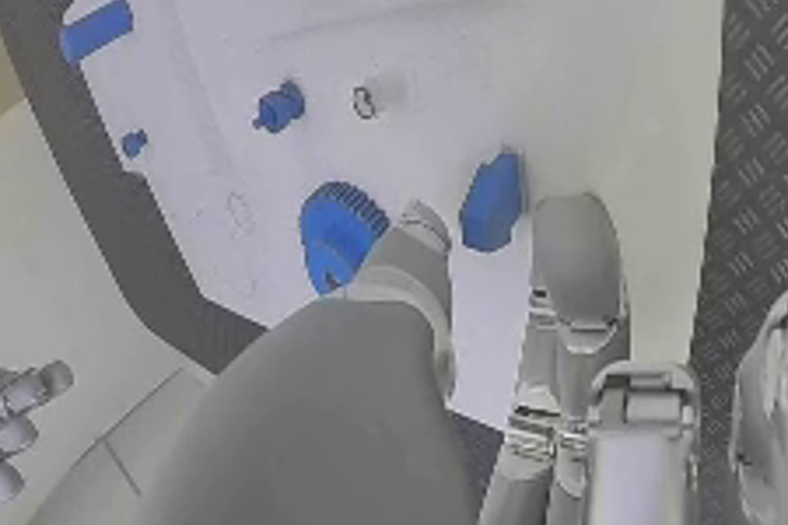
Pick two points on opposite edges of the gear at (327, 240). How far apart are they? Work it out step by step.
Physical size ≈ 3.9 cm
Opposite edges: (308, 270), (360, 190)
Size in pixels = √((360 − 308)² + (270 − 190)²) = 95 px
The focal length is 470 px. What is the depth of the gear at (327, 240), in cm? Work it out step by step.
Distance from the camera = focal length × physical size ÷ size in pixels = 470 × 3.9 ÷ 95 = 19.3 cm
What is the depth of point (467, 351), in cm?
20.2
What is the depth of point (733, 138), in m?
0.097
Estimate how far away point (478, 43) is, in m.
0.123
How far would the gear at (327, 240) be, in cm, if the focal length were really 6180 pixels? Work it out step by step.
Distance from the camera = focal length × physical size ÷ size in pixels = 6180 × 3.9 ÷ 95 = 253.7 cm
